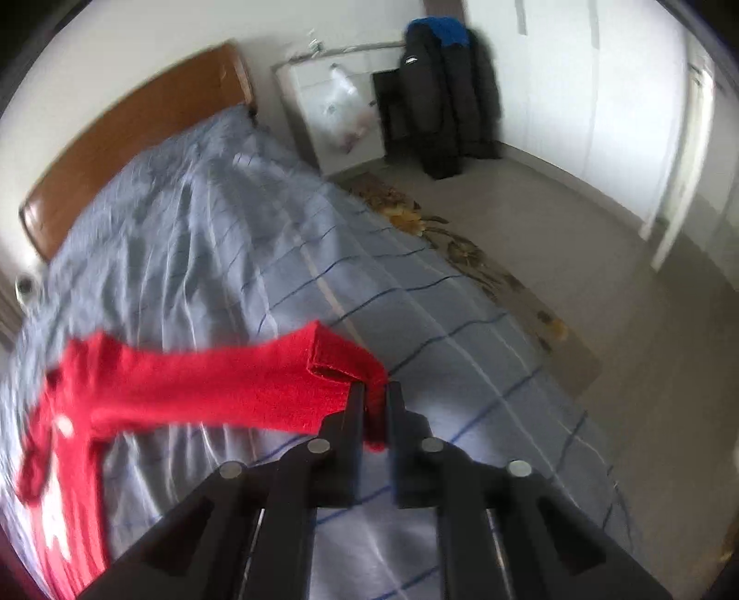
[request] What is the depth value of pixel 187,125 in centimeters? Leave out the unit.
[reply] 103.4
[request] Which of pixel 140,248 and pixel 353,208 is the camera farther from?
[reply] pixel 140,248
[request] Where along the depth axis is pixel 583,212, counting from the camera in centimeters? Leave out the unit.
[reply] 101.4
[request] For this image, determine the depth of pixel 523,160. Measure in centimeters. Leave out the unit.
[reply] 135.6
